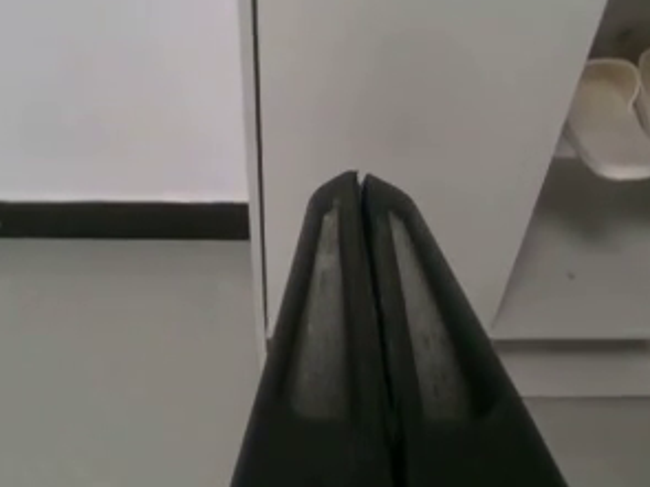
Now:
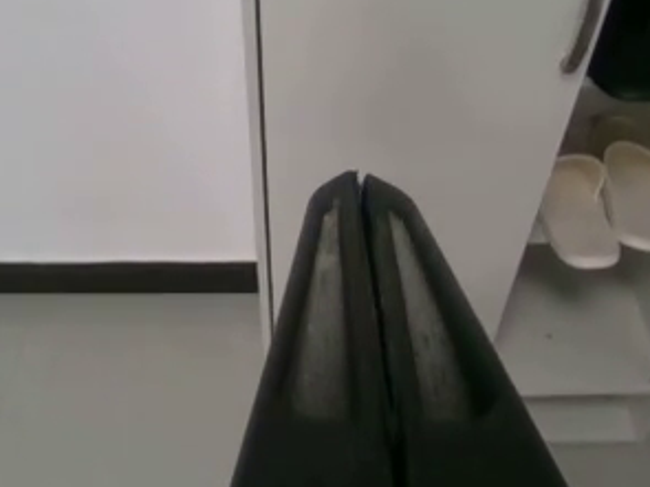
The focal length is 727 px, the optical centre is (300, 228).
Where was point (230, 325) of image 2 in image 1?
[217, 275]
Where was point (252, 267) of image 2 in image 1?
[243, 209]
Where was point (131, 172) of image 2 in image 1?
[109, 94]
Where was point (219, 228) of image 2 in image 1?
[205, 164]
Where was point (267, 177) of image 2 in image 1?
[260, 40]
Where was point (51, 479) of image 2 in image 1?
[17, 432]
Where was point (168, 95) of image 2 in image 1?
[150, 0]
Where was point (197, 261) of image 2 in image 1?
[182, 201]
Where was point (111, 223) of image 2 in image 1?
[88, 155]
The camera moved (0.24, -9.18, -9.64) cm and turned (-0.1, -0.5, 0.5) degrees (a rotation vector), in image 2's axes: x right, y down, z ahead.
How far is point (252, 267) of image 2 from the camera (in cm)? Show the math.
Same point in image 1: (243, 209)
Lens distortion: small
Without the rotation = (243, 209) rotated by (0.1, 0.5, -0.5) degrees = (249, 208)
Disparity in y = 208 − 267 = -59 px
Pixels from centre = 208 − 228 = -20 px
Depth = (focal length × move down − pixels from centre × move ahead) ÷ disparity = (727 × (-9.18) − (-20) × (-9.64)) ÷ (-59) = (-6673.86 − 192.8) ÷ (-59) = -6866.66 ÷ (-59) = 116.4 cm
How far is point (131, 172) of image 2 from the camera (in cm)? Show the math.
Same point in image 1: (109, 94)
Lens distortion: small
Without the rotation = (109, 94) rotated by (0.1, 0.5, -0.5) degrees = (115, 95)
Disparity in y = 95 − 172 = -77 px
Pixels from centre = 95 − 228 = -133 px
Depth = (focal length × move down − pixels from centre × move ahead) ÷ disparity = (727 × (-9.18) − (-133) × (-9.64)) ÷ (-77) = (-6673.86 − 1282.12) ÷ (-77) = -7955.98 ÷ (-77) = 103.3 cm
